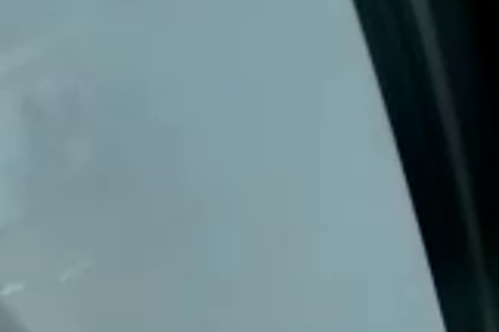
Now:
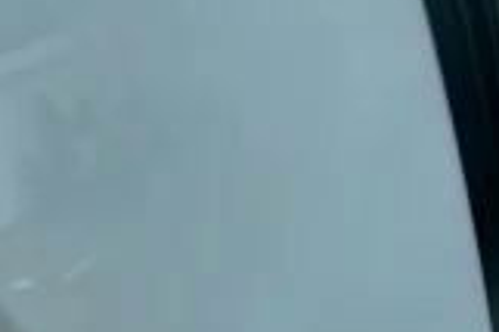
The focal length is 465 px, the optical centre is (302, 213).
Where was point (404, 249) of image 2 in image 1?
[361, 248]
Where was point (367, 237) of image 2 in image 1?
[327, 237]
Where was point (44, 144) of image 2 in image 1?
[27, 149]
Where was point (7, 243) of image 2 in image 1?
out of view
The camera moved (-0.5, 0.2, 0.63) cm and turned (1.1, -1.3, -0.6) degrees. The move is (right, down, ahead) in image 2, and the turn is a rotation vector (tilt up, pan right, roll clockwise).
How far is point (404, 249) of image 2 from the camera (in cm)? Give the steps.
In image 1: (361, 248)
Lens distortion: small
With the camera's turn undone = (361, 248) rotated by (-1.1, 1.3, 0.6) degrees = (371, 258)
Shift in x = 371 − 404 = -33 px
Pixels from centre = 371 − 302 = 69 px
Depth = (focal length × move right − pixels from centre × move ahead) ÷ shift = (465 × (-0.5) − 69 × 0.63) ÷ (-33) = (-232.5 − 43.47) ÷ (-33) = -275.97 ÷ (-33) = 8.4 cm
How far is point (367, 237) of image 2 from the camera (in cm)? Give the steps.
In image 1: (327, 237)
Lens distortion: small
With the camera's turn undone = (327, 237) rotated by (-1.1, 1.3, 0.6) degrees = (337, 246)
Shift in x = 337 − 367 = -30 px
Pixels from centre = 337 − 302 = 35 px
Depth = (focal length × move right − pixels from centre × move ahead) ÷ shift = (465 × (-0.5) − 35 × 0.63) ÷ (-30) = (-232.5 − 22.05) ÷ (-30) = -254.55 ÷ (-30) = 8.5 cm
